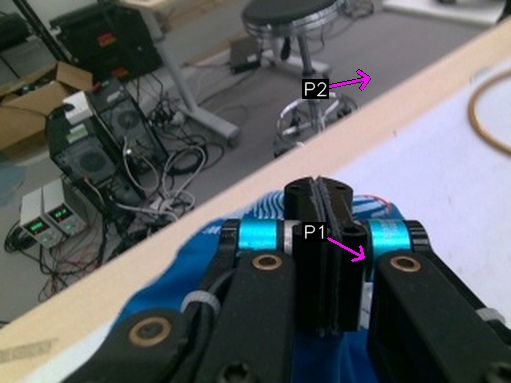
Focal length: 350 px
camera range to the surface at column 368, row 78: 5 feet
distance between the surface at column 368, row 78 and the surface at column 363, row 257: 6 feet
